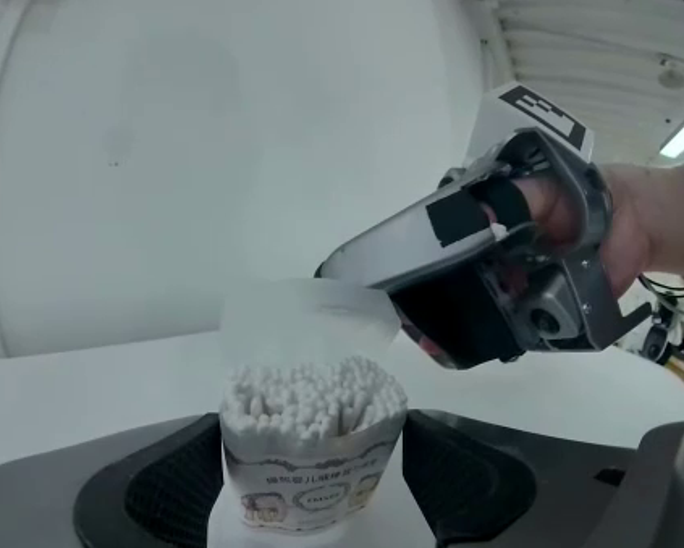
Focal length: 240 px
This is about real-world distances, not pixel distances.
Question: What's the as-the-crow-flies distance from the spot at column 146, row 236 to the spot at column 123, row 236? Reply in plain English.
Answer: Between the spot at column 146, row 236 and the spot at column 123, row 236, the distance is 2.9 cm.

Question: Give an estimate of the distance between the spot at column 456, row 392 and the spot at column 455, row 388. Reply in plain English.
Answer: The spot at column 456, row 392 and the spot at column 455, row 388 sit about 0.5 cm from each other.

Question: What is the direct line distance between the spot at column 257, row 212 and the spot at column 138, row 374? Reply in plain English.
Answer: The segment joining the spot at column 257, row 212 and the spot at column 138, row 374 has a length of 29.1 cm.

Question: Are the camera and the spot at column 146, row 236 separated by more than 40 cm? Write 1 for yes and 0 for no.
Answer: 0

